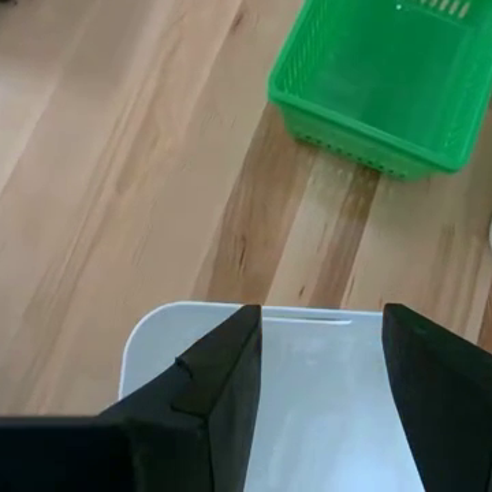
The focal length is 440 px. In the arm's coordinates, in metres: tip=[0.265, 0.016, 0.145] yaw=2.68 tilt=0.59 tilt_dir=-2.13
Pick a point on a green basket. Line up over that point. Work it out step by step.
Green basket: at (386, 70)
Going straight down, the gripper lands at: (288, 346)
Error right in the image ≈ 0.067 m
Error up in the image ≈ 0.188 m
Image right, in the arm's axes = (cos(yaw), sin(yaw)) = (cos(2.68), sin(2.68)) = (-0.895, 0.445)
Image up, in the arm's axes = (-sin(yaw), cos(yaw)) = (-0.445, -0.895)
Move = error right * image right + error up * image up = 0.067 * (-0.895, 0.445) + 0.188 * (-0.445, -0.895) = (-0.144, -0.138) m
Target = tip + move = (0.265, 0.016) + (-0.144, -0.138) = (0.121, -0.122) m
Length of the move = sqrt((-0.144)^2 + (-0.138)^2) = 0.199 m
Lined up to begin with (within 0.02 m)? 0.199 >= 0.02, so no
